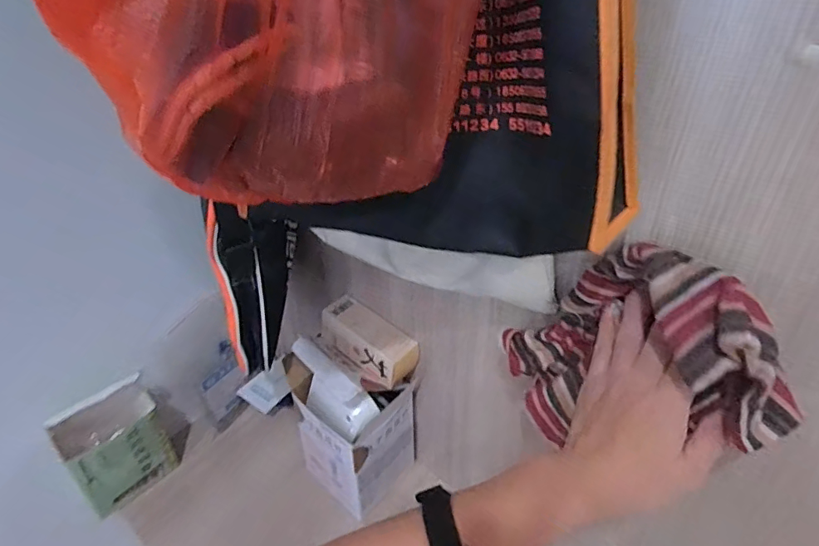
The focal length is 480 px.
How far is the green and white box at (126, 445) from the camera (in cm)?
65.6
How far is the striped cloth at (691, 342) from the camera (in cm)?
35.2
